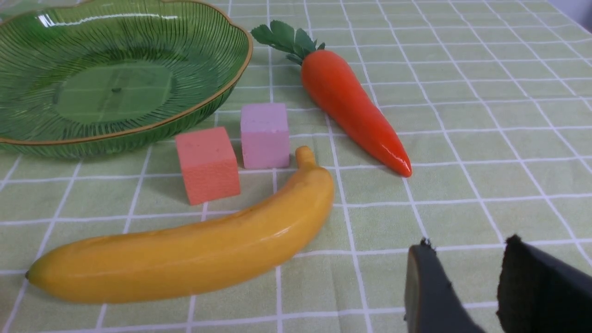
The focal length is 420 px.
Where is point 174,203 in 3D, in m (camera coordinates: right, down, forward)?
(-0.090, 0.020, 0.290)

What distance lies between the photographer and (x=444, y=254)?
0.262 m

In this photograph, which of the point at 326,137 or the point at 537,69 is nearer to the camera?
the point at 326,137

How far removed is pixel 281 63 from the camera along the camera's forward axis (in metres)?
0.436

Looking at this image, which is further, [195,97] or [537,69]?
[537,69]

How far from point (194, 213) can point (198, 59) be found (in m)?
0.207

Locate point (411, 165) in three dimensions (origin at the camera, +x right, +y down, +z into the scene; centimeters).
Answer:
(8.2, -0.7, 32.3)

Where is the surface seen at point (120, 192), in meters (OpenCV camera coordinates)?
(-0.130, 0.013, 0.297)

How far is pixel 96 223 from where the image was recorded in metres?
0.277

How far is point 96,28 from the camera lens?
17.07 inches

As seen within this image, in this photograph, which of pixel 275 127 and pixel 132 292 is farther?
pixel 275 127

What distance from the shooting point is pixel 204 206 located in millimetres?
289

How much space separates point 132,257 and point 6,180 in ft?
0.504

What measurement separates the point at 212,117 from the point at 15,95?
0.177 metres

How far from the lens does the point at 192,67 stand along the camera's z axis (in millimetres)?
422

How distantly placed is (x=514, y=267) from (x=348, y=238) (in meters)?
0.167

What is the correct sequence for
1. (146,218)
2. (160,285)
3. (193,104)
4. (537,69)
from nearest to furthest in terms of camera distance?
(160,285), (146,218), (193,104), (537,69)

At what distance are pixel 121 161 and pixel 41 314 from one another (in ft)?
0.412

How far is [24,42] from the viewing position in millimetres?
400

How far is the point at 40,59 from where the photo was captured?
40.6cm

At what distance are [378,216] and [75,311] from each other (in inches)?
7.47

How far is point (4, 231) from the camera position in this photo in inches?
10.65

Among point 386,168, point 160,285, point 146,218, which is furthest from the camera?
point 386,168
